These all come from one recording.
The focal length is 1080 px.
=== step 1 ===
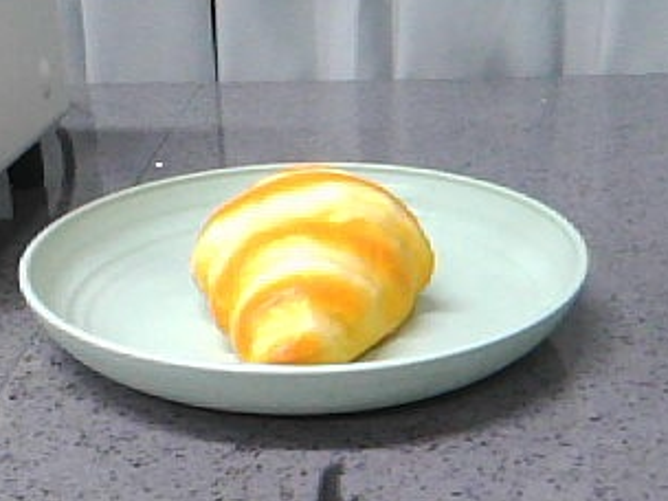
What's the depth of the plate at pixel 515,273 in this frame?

40.6 centimeters

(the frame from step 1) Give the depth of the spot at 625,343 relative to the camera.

37.0 centimeters

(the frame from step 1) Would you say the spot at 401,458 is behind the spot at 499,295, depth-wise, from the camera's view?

no

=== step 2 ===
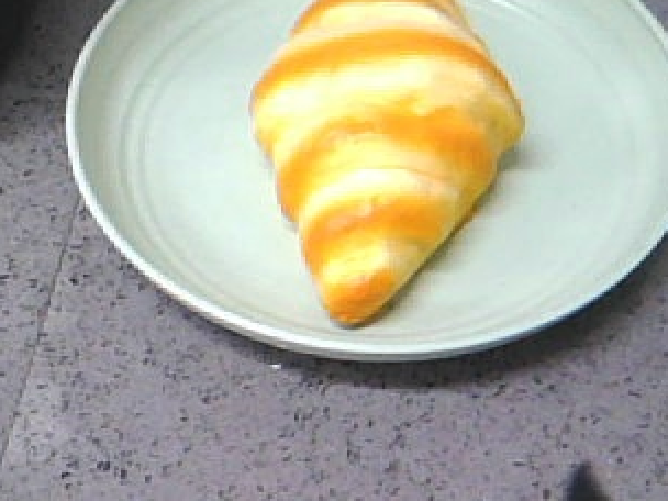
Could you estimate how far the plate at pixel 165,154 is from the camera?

36.0 centimeters

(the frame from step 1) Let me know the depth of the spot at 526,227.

41.8 centimeters

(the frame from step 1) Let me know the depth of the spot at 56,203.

52.0 centimeters

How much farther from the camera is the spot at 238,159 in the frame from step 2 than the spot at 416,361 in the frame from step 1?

6.4 centimeters

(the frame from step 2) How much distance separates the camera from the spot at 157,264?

30.9 centimeters

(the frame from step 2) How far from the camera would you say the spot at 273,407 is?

30.7 centimeters

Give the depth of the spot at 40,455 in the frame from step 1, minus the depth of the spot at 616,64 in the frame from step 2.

-6.7 centimeters

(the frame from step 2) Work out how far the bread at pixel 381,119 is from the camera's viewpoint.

31.5 centimeters

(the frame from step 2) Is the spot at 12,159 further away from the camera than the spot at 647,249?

yes

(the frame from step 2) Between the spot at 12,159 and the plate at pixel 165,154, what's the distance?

5.4 centimeters

